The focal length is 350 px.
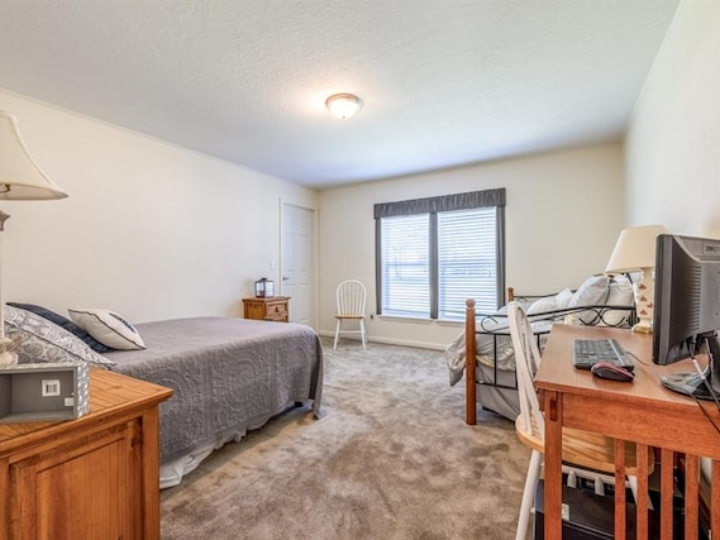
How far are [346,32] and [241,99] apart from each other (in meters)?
1.08

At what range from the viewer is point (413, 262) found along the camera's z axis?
4.86 metres

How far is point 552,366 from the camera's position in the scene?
1110 mm

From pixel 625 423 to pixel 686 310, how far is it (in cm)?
31

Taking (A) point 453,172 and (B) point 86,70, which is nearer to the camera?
(B) point 86,70

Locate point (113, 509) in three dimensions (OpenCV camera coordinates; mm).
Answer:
(-694, 671, 948)

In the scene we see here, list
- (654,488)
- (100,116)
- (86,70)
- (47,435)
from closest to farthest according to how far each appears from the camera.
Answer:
(47,435)
(654,488)
(86,70)
(100,116)

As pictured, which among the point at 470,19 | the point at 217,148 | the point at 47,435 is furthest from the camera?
the point at 217,148

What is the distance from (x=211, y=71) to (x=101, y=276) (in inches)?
76.4

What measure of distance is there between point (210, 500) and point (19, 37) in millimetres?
2633

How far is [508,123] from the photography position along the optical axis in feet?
10.1

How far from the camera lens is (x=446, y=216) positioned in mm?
4581

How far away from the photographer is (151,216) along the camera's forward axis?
323 centimetres

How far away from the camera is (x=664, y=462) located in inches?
34.7

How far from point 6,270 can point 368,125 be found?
116 inches

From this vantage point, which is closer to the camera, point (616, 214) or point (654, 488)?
point (654, 488)

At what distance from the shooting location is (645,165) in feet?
8.48

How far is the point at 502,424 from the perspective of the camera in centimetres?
245

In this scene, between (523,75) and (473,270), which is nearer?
(523,75)

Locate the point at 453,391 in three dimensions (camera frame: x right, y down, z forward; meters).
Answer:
(0.82, 1.06, 3.05)

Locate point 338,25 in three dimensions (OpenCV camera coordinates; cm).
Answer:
(-11, -128, 181)

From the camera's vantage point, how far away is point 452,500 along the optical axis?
1638mm

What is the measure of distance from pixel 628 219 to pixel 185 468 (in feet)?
13.4
